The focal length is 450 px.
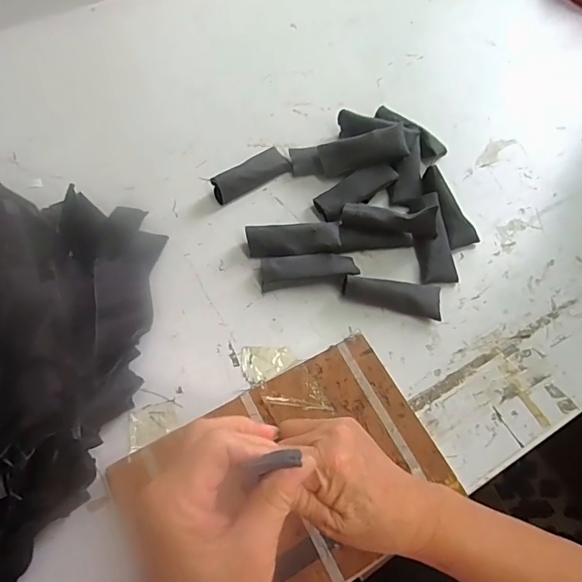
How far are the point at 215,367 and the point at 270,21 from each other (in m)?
0.585

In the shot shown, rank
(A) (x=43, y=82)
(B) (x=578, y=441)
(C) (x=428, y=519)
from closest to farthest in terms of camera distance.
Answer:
(C) (x=428, y=519)
(A) (x=43, y=82)
(B) (x=578, y=441)

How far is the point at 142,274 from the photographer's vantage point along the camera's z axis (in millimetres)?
487

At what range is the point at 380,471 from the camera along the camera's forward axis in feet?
0.895

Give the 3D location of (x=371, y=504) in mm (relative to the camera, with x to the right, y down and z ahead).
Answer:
(47, 123, 259)

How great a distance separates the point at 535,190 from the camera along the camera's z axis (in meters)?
0.575

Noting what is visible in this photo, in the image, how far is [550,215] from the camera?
21.88 inches

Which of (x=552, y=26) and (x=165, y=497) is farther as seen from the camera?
(x=552, y=26)

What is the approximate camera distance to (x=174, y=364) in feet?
1.508

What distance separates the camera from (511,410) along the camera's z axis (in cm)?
44.8

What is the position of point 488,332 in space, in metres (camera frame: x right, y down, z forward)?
(0.213, 0.045, 0.484)

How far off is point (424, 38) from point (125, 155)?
49.5 cm

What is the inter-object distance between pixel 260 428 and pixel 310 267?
25.0cm

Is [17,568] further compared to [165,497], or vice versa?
[17,568]

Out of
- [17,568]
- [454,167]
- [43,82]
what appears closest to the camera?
[17,568]

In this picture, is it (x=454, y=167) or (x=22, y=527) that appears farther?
(x=454, y=167)

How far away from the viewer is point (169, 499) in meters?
0.196

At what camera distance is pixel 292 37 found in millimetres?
705

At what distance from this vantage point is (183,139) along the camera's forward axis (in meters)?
0.602

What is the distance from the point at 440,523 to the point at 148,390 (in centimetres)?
29.2

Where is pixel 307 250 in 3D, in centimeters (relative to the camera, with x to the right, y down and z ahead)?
(1.9, -4.5, 50.1)

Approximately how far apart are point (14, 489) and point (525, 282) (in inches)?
21.13

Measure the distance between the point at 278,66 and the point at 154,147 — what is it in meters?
0.231
